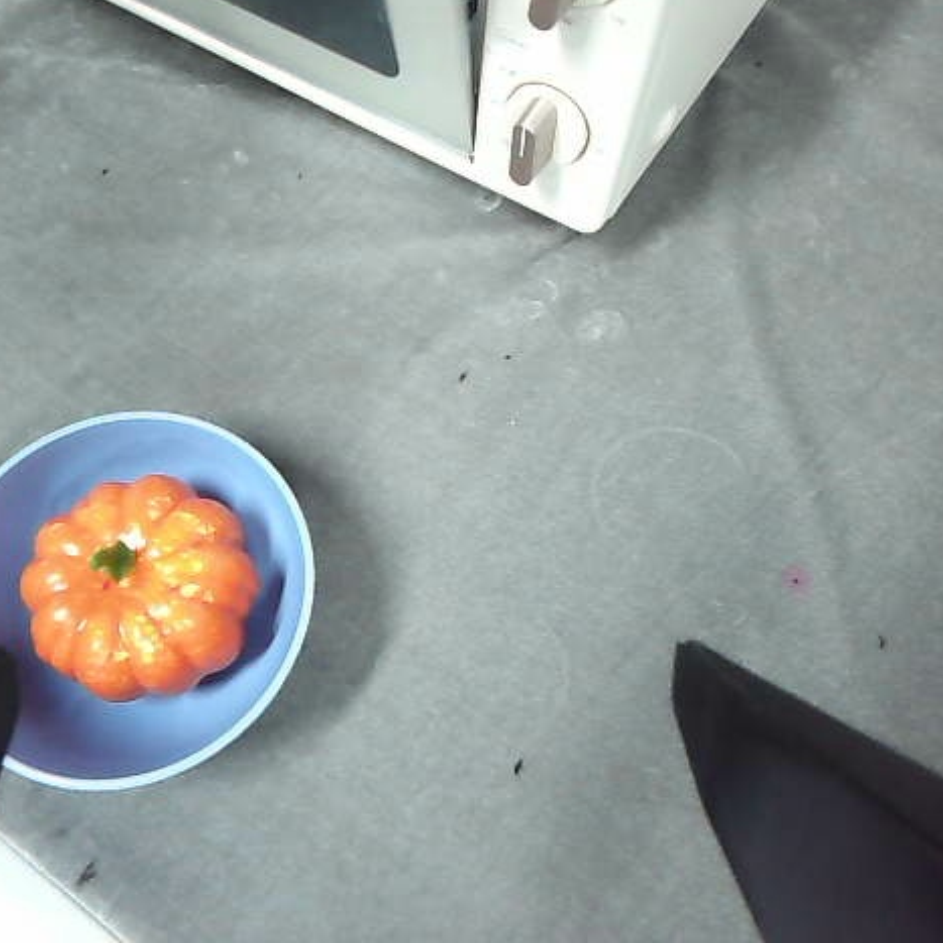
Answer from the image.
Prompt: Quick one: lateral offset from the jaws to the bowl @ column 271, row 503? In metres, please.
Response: left: 0.028

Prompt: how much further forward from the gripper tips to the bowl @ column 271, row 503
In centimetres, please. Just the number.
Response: 21.0

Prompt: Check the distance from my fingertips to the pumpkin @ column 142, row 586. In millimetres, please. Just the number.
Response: 204

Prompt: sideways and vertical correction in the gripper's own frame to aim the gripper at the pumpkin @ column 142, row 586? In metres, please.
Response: left: 0.071 and down: 0.084

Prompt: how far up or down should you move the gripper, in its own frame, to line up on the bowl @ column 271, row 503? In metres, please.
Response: down: 0.069

